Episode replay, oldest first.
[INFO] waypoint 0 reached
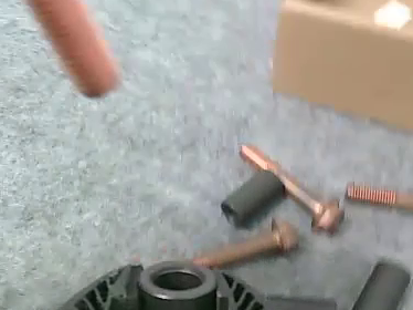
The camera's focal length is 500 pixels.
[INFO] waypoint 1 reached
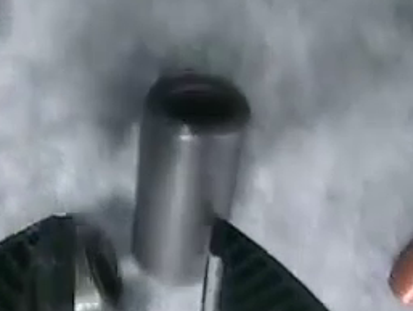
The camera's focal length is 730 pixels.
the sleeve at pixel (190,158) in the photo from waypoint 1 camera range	12.5 cm
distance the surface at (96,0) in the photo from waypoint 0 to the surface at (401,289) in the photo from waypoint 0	29.4 cm
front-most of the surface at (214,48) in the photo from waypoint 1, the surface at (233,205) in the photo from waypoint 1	The surface at (214,48) in the photo from waypoint 1
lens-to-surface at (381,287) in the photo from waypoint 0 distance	24.0 cm
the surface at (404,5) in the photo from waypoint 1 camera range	12.0 cm
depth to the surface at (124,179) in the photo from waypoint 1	13.9 cm
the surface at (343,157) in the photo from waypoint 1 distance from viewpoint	13.8 cm
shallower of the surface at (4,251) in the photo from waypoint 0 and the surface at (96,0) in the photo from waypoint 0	The surface at (4,251) in the photo from waypoint 0
